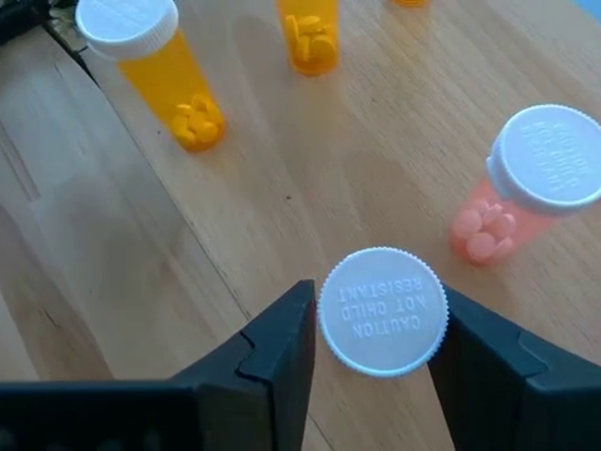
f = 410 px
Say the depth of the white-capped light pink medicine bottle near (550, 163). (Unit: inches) Looks like 3.6 inches.
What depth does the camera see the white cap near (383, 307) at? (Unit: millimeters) It's 81 millimeters away.
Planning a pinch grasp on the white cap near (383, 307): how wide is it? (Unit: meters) About 0.026 meters.
